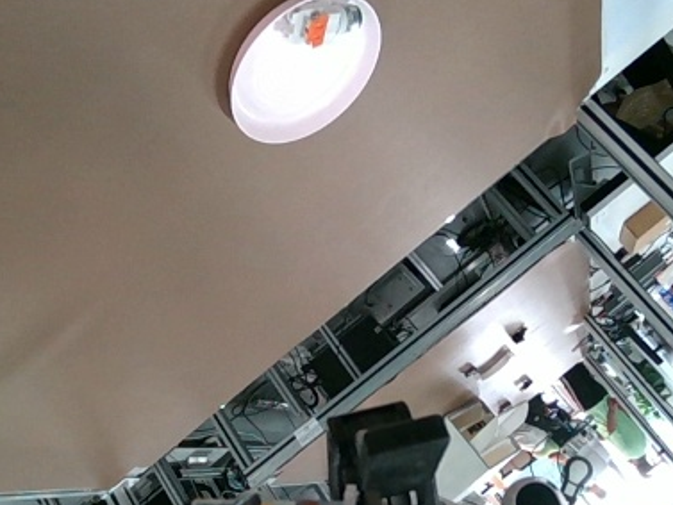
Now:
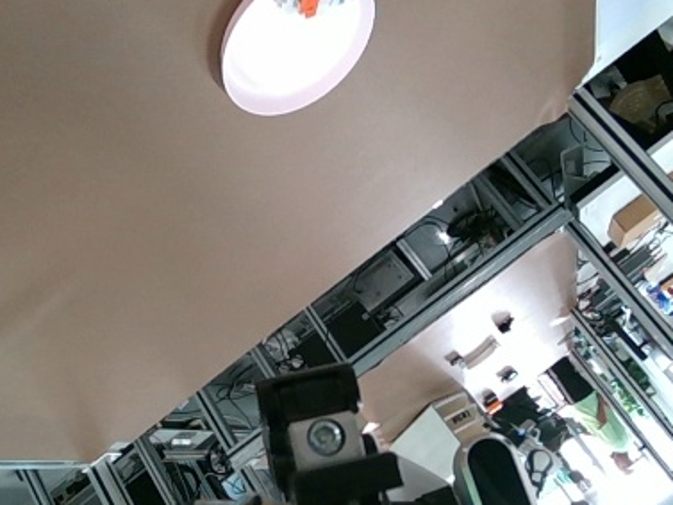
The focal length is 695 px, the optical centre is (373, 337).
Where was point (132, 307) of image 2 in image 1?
[147, 336]
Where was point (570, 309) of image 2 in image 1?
[583, 316]
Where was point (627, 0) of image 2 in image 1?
[632, 12]
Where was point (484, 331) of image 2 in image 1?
[498, 341]
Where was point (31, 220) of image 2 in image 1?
[45, 256]
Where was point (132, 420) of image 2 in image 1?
[150, 445]
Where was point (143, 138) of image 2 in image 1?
[154, 171]
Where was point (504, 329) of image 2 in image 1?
[517, 338]
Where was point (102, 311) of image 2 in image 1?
[117, 341]
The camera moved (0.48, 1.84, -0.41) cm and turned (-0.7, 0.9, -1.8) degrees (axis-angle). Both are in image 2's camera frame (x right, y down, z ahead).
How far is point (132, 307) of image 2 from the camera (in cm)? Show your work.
In image 1: (147, 336)
Lens distortion: small
Without the rotation = (147, 336) rotated by (0.7, -0.9, 1.8) degrees = (135, 320)
Parallax in y = 320 - 307 = 13 px
Pixels from centre = 320 - 337 = -17 px
Depth = (focal length * move down - pixels from centre * move ahead) / parallax = (695 * 1.84 - (-17) * (-0.41)) / 13 = (1278.8 - 6.97) / 13 = 1271.83 / 13 = 97.8 cm
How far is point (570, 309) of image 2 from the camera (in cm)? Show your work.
In image 1: (583, 316)
Lens distortion: small
Without the rotation = (583, 316) rotated by (0.7, -0.9, 1.8) degrees = (572, 314)
Parallax in y = 314 - 309 = 5 px, too small to triangulate
Depth by eye ~ 280.8 cm
